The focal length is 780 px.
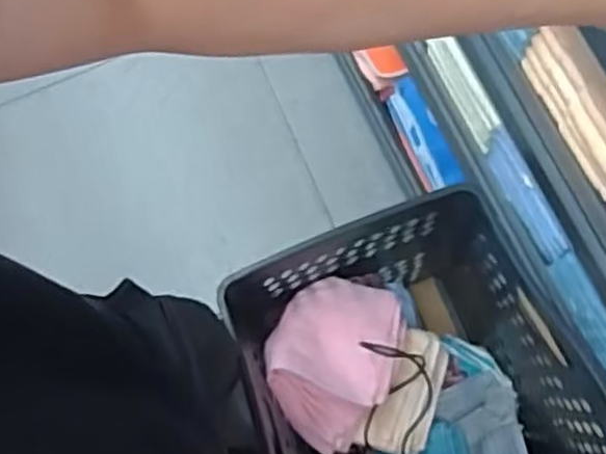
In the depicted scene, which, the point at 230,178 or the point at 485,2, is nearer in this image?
the point at 485,2

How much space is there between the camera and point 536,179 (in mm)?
976

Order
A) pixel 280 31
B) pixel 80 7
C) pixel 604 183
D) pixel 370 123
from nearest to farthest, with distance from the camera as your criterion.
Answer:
pixel 80 7 → pixel 280 31 → pixel 604 183 → pixel 370 123

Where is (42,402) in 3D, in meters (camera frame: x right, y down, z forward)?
(-0.120, 0.081, 0.365)

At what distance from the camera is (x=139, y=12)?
1.196ft

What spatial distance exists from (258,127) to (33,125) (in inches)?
20.09

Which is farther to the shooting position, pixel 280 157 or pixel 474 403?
pixel 280 157

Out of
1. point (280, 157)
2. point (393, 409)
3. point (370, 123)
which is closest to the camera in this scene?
point (393, 409)

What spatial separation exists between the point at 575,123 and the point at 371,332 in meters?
0.479

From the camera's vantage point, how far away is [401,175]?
1.564 m

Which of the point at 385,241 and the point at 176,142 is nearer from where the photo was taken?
the point at 385,241

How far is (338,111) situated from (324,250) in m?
0.661

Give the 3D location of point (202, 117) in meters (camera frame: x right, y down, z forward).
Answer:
(-0.232, -0.254, 1.824)

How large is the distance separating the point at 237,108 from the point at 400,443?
0.943 metres

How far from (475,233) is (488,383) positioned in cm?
25.2

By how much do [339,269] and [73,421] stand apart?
827mm

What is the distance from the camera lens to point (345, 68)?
1635mm

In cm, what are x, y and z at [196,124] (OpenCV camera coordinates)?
(-24.5, -23.9, 182.7)

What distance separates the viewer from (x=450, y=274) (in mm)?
1532

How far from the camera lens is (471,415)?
1205 millimetres

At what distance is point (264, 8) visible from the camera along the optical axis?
37.5cm

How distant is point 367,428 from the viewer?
3.803 feet

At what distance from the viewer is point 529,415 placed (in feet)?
4.029
